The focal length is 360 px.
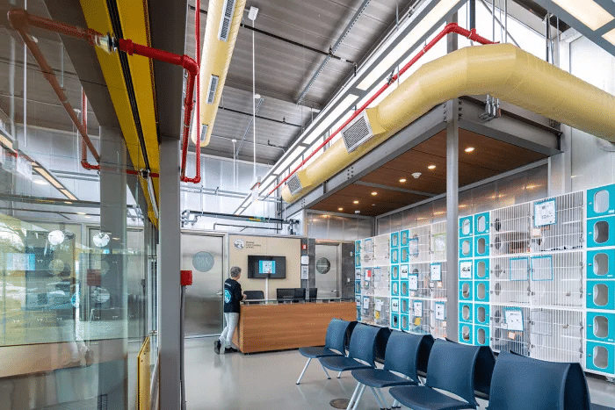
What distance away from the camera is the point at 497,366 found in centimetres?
279

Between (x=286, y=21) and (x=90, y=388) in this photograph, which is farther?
(x=286, y=21)

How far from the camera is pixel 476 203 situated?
891 cm

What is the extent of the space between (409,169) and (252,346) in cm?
471

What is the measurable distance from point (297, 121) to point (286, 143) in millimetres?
1567

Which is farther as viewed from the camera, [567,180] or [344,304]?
[344,304]

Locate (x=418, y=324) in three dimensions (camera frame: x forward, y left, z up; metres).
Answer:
(8.03, -2.45, -2.63)

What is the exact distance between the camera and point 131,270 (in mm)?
2412

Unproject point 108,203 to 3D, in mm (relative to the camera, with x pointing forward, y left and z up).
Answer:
(1822, 996, 9)

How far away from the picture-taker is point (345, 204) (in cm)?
1080

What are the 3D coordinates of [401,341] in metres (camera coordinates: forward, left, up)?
(3.86, -0.99, -1.44)

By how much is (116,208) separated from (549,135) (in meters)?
7.21

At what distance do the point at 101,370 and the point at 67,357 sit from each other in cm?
49

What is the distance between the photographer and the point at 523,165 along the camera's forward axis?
24.7 feet

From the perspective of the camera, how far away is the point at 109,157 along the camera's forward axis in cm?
194

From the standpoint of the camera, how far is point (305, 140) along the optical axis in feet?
22.0

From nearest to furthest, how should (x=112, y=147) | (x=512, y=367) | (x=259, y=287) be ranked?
(x=112, y=147) < (x=512, y=367) < (x=259, y=287)

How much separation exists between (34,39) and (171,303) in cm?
266

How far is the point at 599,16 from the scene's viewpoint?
3.57 m

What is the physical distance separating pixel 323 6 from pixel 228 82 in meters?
2.89

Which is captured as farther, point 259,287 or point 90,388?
point 259,287

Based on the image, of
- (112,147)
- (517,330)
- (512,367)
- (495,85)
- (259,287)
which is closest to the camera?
(112,147)

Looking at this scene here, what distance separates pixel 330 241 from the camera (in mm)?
11742
